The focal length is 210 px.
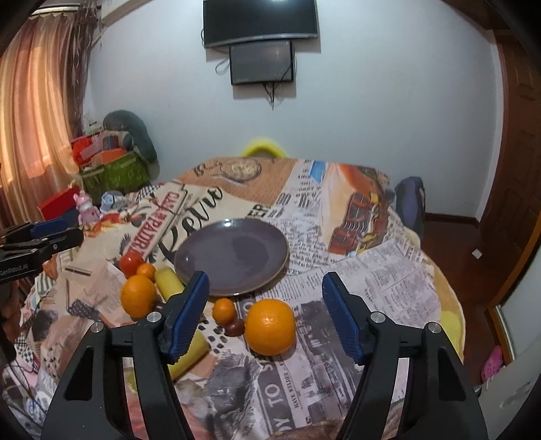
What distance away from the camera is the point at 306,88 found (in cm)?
110.5

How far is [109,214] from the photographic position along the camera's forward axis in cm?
43.7

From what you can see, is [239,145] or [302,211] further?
[239,145]

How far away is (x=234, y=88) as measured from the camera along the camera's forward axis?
117.2 centimetres

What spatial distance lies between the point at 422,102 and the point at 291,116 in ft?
3.186

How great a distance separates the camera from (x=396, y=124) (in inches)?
43.26

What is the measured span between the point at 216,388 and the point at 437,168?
1.829m

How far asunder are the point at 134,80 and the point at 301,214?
1.771 m

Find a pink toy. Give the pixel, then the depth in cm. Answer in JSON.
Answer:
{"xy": [86, 206], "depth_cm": 73.0}

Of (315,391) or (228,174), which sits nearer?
(315,391)

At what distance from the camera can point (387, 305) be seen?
0.815 ft

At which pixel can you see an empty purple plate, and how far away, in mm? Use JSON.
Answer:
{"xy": [233, 255], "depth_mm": 358}

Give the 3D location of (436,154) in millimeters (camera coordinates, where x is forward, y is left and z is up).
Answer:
(1121, -1310, 528)

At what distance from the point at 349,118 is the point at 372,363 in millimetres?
1429

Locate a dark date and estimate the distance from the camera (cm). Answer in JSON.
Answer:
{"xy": [234, 327], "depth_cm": 23.2}

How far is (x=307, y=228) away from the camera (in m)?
0.405

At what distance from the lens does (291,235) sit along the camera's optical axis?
401 millimetres

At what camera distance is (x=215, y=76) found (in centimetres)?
113.4

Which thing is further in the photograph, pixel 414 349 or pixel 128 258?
pixel 128 258

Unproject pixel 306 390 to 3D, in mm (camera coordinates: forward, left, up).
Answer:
(167, -45, -177)
